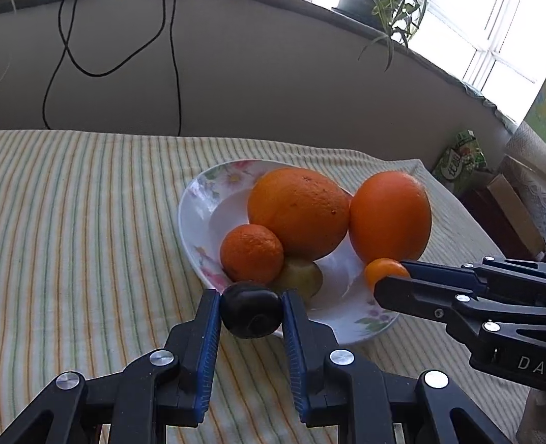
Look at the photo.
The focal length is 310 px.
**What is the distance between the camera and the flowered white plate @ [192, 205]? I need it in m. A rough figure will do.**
0.21

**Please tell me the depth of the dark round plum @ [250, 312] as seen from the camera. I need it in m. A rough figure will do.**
0.11

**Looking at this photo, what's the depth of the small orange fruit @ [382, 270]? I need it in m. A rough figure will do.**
0.16

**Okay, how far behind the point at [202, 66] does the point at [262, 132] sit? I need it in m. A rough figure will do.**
0.13

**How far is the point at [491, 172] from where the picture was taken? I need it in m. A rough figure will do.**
0.77

